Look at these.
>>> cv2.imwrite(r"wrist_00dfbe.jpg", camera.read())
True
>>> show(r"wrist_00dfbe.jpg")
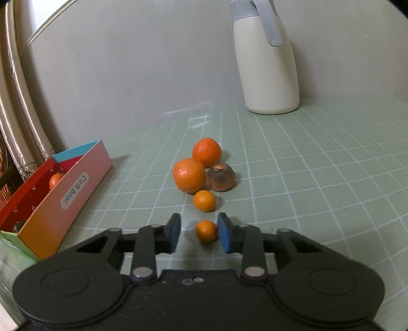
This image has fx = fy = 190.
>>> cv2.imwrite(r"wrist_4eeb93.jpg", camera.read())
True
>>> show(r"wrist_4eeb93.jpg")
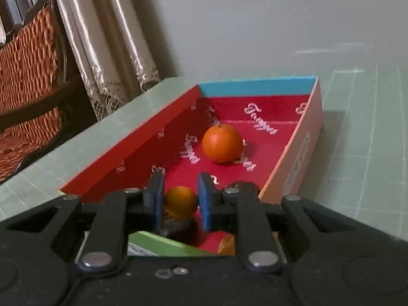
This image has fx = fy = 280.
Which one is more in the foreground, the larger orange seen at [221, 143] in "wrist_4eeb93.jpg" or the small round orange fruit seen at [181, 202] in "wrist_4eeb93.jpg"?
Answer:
The small round orange fruit
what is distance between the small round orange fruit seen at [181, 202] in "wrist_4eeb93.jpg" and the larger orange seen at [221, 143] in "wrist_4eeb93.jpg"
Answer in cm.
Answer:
15.7 cm
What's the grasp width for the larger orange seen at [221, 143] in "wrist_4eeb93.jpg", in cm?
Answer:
4.4 cm
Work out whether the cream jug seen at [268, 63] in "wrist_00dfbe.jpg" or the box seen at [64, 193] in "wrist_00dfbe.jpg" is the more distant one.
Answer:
The cream jug
